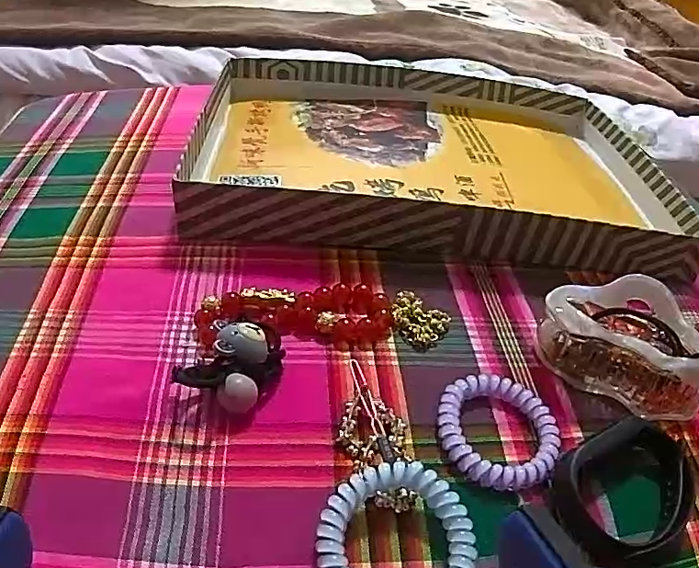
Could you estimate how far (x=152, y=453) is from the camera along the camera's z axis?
7.44 inches

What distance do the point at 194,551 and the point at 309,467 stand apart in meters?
0.052

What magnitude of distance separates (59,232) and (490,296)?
239 millimetres

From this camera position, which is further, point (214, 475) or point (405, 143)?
point (405, 143)

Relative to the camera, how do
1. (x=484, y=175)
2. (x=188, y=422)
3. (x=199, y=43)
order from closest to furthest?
(x=188, y=422)
(x=484, y=175)
(x=199, y=43)

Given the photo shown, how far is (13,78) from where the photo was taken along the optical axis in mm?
651

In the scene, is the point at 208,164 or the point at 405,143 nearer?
the point at 208,164

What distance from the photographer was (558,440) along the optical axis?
0.206m

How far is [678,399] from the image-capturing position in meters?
0.219

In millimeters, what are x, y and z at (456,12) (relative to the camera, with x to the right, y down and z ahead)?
(257, -612, 1157)

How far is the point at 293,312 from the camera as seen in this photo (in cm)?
24.7

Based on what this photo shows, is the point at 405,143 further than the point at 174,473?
Yes

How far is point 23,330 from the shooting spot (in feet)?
0.748

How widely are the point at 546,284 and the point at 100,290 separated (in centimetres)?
23.3

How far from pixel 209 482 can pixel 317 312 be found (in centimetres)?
9.9

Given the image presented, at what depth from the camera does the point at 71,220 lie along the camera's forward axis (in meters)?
0.300

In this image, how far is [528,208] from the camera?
355 millimetres

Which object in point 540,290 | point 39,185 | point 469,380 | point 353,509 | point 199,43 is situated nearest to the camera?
point 353,509

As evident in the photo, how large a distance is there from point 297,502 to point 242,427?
0.123ft

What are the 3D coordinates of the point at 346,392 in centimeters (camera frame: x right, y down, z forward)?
(-0.1, 4.3, 22.3)

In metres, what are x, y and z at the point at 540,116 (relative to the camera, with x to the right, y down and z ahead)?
(0.178, -0.155, 0.483)

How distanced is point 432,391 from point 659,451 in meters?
0.103

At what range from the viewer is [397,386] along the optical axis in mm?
230
